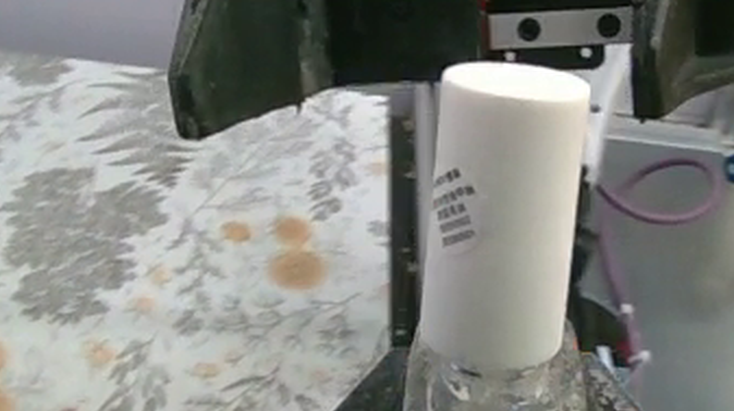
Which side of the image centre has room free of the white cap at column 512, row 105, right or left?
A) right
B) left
B)
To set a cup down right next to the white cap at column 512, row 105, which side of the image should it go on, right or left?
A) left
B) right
B)
